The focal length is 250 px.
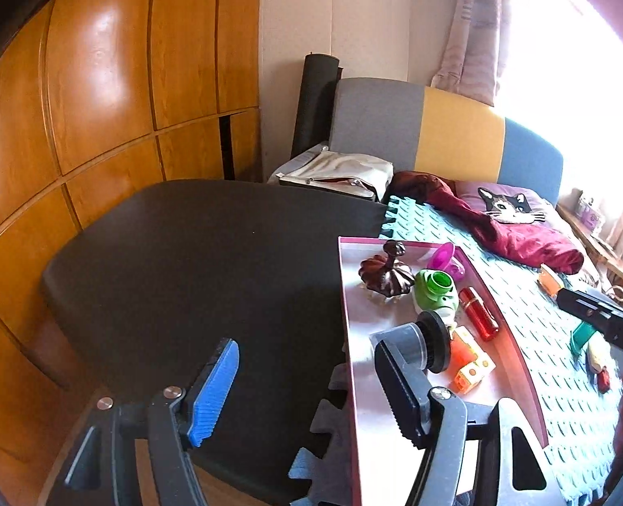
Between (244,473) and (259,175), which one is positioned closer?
(244,473)

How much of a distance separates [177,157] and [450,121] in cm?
109.4

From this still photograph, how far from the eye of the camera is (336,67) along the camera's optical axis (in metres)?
0.964

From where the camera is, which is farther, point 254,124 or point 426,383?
point 254,124

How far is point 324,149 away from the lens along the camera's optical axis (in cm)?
89.0

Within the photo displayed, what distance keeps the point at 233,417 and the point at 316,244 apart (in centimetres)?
27.3

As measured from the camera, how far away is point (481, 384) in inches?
7.05

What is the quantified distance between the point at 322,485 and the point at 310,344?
14.0 cm

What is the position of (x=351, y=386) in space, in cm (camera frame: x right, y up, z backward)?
(3.0, -9.8, -16.4)

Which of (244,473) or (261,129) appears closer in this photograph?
(244,473)

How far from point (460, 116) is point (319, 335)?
3.408 feet

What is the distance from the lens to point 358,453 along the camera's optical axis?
4.72 inches

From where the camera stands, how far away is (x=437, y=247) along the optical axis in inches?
12.75

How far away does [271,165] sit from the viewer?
1.461 meters

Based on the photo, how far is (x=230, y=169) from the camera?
116.1 centimetres

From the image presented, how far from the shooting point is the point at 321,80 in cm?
96.7

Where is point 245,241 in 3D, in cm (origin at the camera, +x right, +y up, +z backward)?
(-10.5, 1.9, -39.0)

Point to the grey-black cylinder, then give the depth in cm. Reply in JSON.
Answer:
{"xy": [417, 346], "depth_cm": 17.3}
